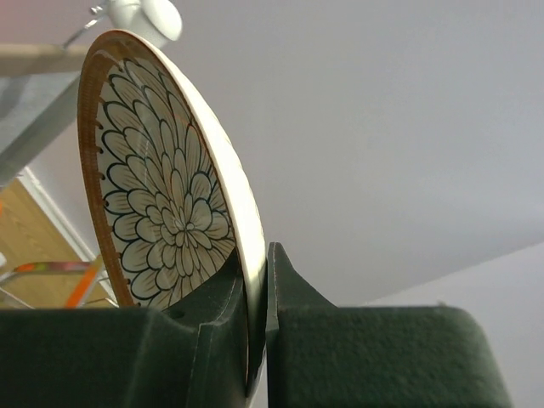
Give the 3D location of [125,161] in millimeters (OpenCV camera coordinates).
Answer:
(-103, -30, 230)

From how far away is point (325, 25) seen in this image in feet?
1.704

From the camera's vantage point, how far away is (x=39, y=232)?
68.7 cm

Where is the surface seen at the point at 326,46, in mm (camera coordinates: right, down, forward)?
(84, -255, 531)

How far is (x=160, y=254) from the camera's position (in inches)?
9.47

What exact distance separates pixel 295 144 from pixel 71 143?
470 mm

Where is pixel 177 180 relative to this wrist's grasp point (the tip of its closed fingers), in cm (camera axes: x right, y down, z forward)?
(-5.1, -3.5, 4.8)

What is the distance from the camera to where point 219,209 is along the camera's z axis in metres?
0.168

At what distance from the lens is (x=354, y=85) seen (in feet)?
1.784

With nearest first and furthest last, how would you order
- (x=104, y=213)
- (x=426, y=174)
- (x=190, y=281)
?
(x=190, y=281)
(x=104, y=213)
(x=426, y=174)

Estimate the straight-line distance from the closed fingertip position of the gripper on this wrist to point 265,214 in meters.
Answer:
0.511

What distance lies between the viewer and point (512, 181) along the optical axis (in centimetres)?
55.0

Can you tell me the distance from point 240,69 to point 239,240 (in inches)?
21.08

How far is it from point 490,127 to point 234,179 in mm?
563

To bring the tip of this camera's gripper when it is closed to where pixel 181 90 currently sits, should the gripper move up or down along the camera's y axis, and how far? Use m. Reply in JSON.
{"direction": "up", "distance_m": 0.061}

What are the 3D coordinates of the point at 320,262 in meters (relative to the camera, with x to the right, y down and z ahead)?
(0.092, 0.114, 0.675)

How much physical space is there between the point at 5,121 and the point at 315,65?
16.82 inches

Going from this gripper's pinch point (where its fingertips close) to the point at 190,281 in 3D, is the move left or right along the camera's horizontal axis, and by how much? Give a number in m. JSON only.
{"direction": "left", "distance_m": 0.048}

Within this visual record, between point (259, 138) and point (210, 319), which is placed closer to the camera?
point (210, 319)

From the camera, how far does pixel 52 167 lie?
0.716 meters

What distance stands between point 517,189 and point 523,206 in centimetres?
3.4

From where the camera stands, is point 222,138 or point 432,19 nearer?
point 222,138

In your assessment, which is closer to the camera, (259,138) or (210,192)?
(210,192)

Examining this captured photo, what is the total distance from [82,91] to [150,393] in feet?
0.707

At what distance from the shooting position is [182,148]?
180 millimetres

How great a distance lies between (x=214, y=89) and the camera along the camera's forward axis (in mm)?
598

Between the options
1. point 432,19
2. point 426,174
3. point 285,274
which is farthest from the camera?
point 426,174
